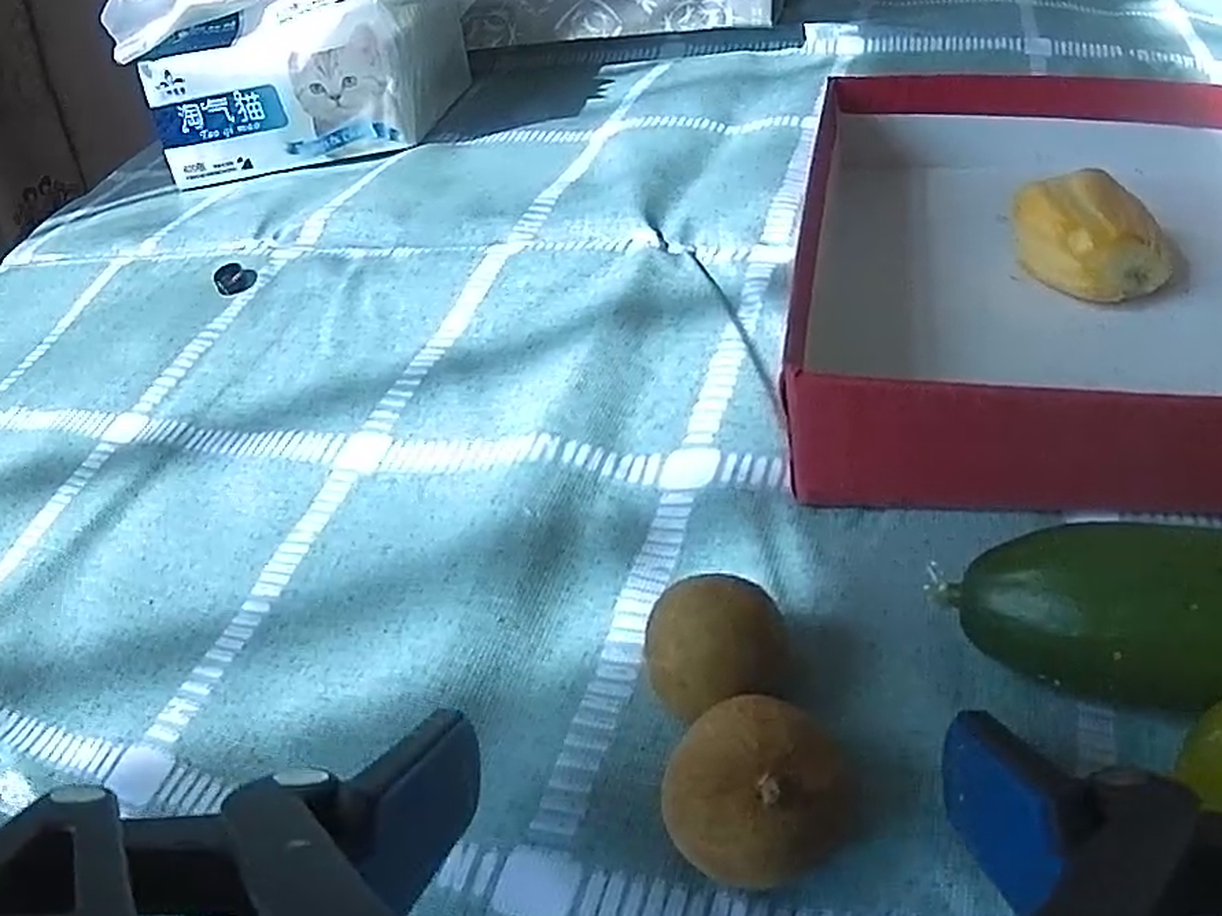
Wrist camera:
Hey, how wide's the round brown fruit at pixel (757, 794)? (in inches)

1.1

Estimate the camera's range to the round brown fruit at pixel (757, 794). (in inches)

5.6

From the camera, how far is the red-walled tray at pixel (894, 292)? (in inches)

10.8

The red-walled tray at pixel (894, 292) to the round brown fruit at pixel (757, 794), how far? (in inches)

6.7

